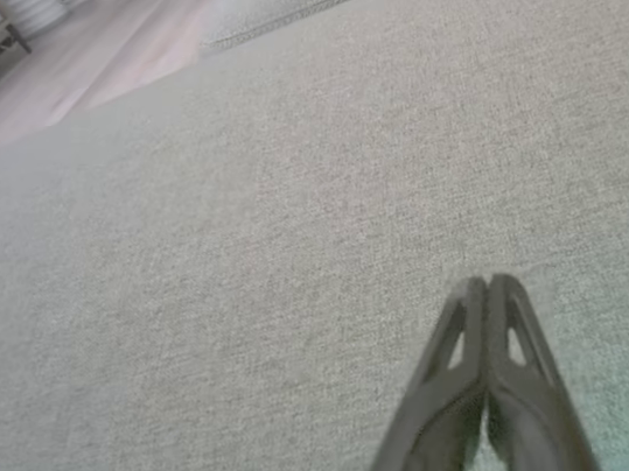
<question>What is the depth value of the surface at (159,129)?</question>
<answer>Roughly 32.9cm from the viewpoint.</answer>
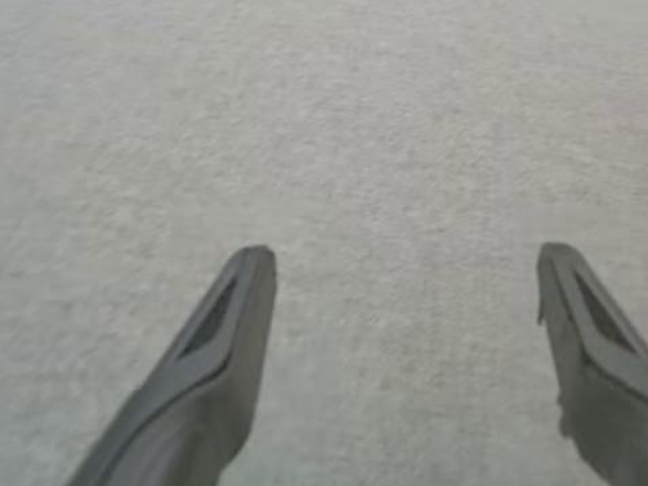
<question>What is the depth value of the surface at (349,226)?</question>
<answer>Roughly 18.9cm from the viewpoint.</answer>
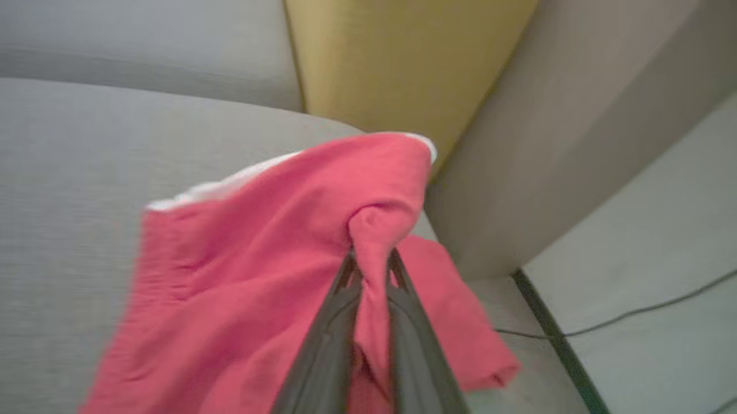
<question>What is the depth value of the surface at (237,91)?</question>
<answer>Roughly 44.5cm from the viewpoint.</answer>
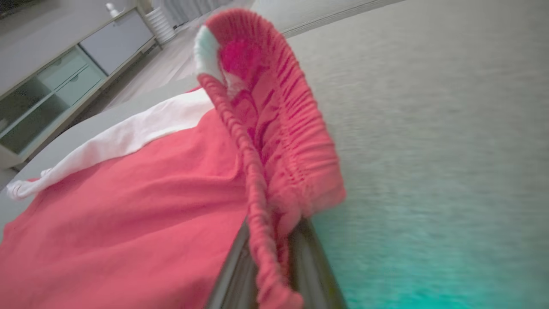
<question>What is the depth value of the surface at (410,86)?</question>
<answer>Roughly 12.2cm from the viewpoint.</answer>
